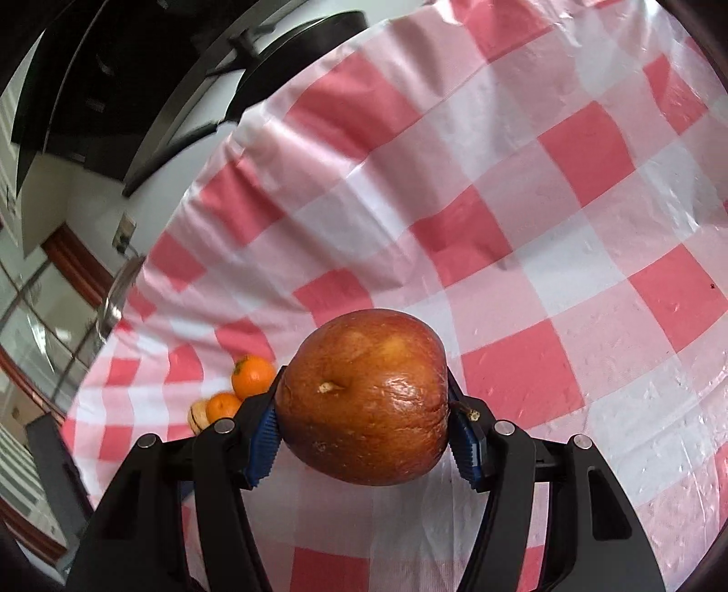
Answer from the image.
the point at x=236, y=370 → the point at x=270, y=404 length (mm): 165
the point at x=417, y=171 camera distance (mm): 152
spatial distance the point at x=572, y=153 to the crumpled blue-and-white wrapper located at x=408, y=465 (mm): crumpled blue-and-white wrapper not found
